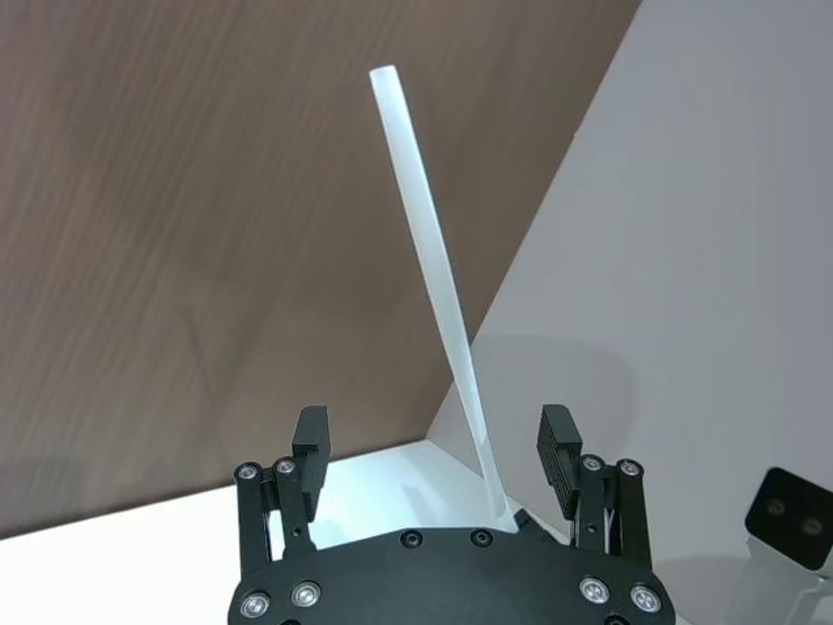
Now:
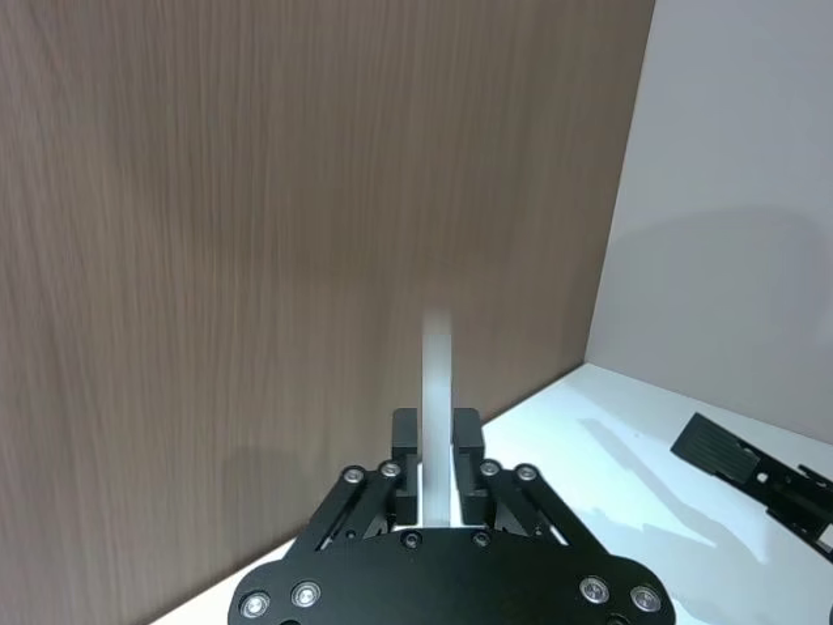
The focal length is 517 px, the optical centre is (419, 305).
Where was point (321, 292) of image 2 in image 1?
[207, 281]
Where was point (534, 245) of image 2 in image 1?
[411, 314]
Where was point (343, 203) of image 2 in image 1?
[256, 212]
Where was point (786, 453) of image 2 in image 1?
hidden
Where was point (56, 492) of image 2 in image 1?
out of view
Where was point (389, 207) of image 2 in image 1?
[295, 231]
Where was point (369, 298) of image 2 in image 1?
[249, 304]
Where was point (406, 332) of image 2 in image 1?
[271, 347]
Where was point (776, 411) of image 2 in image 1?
hidden
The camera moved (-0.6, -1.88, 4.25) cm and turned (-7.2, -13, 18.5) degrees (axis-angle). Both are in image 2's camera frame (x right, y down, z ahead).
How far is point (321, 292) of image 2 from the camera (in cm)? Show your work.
In image 1: (207, 281)
Lens distortion: small
Without the rotation = (207, 281) rotated by (7.2, 13, -18.5) degrees = (325, 267)
Parallax in y = 267 - 292 = -25 px
Pixels from centre = 267 - 305 = -38 px
Depth = (focal length * move down - pixels from centre * move ahead) / parallax = (517 * (-1.88) - (-38) * 4.25) / (-25) = (-971.96 - (-161.5)) / (-25) = -810.46 / (-25) = 32.4 cm
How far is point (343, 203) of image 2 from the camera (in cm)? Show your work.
In image 1: (256, 212)
Lens distortion: small
Without the rotation = (256, 212) rotated by (7.2, 13, -18.5) degrees = (344, 188)
Parallax in y = 188 - 203 = -15 px
Pixels from centre = 188 - 305 = -117 px
Depth = (focal length * move down - pixels from centre * move ahead) / parallax = (517 * (-1.88) - (-117) * 4.25) / (-15) = (-971.96 - (-497.25)) / (-15) = -474.71 / (-15) = 31.6 cm
